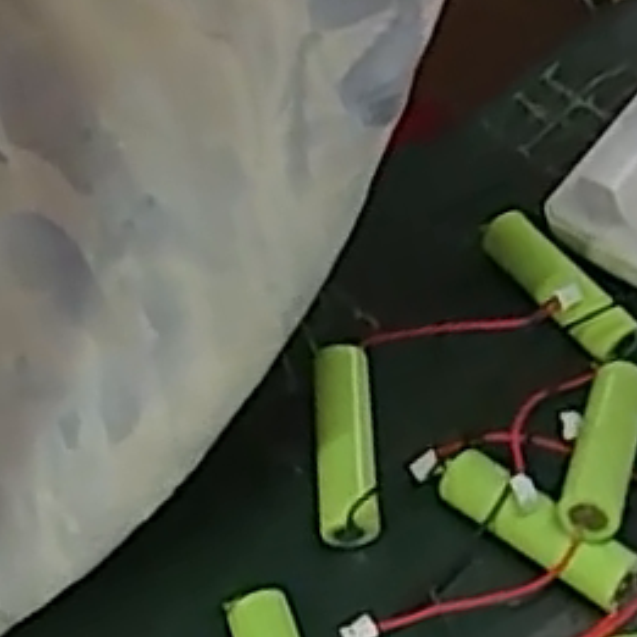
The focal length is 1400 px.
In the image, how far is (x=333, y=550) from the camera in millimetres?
339

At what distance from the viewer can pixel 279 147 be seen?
0.231 meters

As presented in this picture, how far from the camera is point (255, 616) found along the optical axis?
0.324 m

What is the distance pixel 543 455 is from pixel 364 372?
0.052 metres

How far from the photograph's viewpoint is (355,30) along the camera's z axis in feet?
0.672

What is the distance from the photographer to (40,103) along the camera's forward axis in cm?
24.5

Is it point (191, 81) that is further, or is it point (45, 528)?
point (45, 528)

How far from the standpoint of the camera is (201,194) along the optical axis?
251 mm

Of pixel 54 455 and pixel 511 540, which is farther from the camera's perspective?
pixel 511 540

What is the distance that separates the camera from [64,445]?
285 millimetres

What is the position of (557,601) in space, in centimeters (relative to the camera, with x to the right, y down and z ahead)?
(5.5, 6.5, 32.5)

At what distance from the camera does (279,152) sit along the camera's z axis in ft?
0.760

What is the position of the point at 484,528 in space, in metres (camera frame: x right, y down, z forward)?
(0.039, 0.049, 0.331)

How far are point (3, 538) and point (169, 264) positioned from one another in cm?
7.3

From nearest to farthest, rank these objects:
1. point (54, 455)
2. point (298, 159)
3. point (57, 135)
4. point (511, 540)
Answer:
point (298, 159)
point (57, 135)
point (54, 455)
point (511, 540)

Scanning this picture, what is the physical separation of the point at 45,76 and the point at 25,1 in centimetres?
1.6

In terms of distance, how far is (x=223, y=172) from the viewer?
24.6 cm

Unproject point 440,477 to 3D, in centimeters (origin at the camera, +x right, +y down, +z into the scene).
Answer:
(2.9, 3.8, 33.6)

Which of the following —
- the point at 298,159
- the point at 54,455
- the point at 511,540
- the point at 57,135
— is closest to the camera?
the point at 298,159

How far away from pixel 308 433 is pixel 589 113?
128mm

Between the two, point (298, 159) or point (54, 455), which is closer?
point (298, 159)
